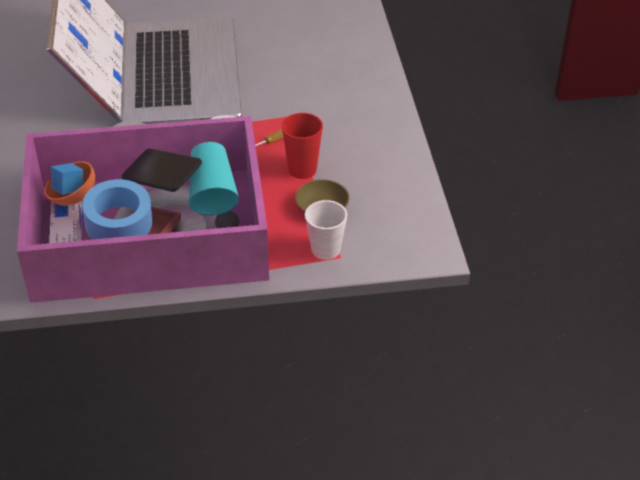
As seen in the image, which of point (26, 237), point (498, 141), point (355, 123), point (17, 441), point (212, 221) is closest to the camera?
point (26, 237)

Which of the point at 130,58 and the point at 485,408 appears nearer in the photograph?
the point at 130,58

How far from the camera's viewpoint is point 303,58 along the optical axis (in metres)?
2.42

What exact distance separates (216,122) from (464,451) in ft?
3.90

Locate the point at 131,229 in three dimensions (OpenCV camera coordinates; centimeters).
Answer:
(-31.1, -1.7, 189.8)

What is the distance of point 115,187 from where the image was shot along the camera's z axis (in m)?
1.95

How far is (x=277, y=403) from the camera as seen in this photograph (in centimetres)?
293.6

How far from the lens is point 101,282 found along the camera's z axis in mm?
1903

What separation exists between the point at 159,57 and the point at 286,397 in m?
0.99

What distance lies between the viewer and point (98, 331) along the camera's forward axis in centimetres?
310.8

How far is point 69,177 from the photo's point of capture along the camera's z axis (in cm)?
199.2

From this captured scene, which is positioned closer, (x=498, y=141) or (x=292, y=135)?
(x=292, y=135)

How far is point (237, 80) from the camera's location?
7.678ft

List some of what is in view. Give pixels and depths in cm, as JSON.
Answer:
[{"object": "bowl", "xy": [321, 193], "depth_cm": 210.2}, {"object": "cup", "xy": [212, 181], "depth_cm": 191.7}]

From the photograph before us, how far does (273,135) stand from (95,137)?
0.35 meters

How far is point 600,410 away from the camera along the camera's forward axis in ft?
9.59

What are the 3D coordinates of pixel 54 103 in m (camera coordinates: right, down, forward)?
(-0.531, -0.273, 2.303)

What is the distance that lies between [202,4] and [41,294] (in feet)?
3.03
